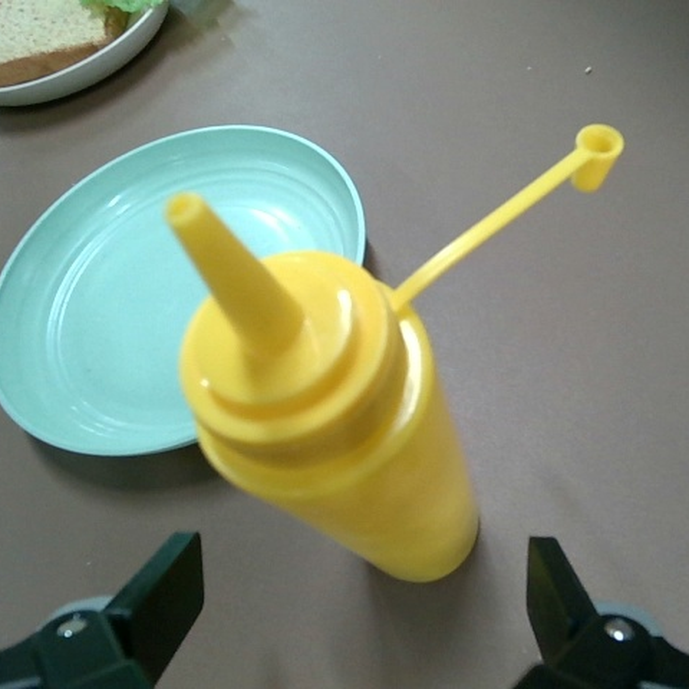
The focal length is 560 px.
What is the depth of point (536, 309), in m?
0.261
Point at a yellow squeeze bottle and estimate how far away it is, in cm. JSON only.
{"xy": [309, 379], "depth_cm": 8.5}
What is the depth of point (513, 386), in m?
0.244
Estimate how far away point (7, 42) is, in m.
0.426
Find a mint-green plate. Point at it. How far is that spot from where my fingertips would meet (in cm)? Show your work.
Where the fingertips would meet: pixel (370, 549), depth ~ 16.4 cm
Mint-green plate: pixel (98, 293), depth ~ 30.3 cm
Ahead = object depth - fingertip depth = 30.3 - 16.4 = 13.9 cm
Right of the fingertips ~ -15.9 cm
Down from the fingertips ~ -8.9 cm
Total distance = sqrt(ahead**2 + right**2 + down**2) = sqrt(13.9**2 + (-15.9)**2 + (-8.9)**2) = 22.9 cm
